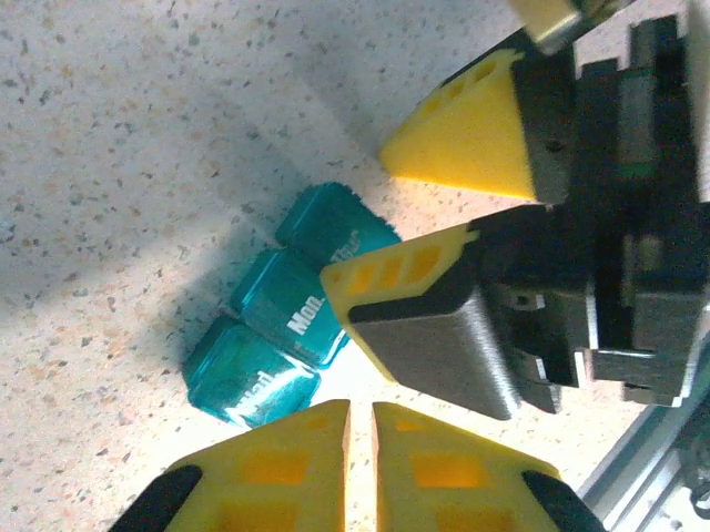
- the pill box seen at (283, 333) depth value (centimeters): 14.3
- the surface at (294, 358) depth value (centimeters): 14.6
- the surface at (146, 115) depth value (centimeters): 13.8
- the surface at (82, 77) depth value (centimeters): 12.9
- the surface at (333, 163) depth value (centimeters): 17.2
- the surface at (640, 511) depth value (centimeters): 32.6
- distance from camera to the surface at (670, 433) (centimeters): 34.0
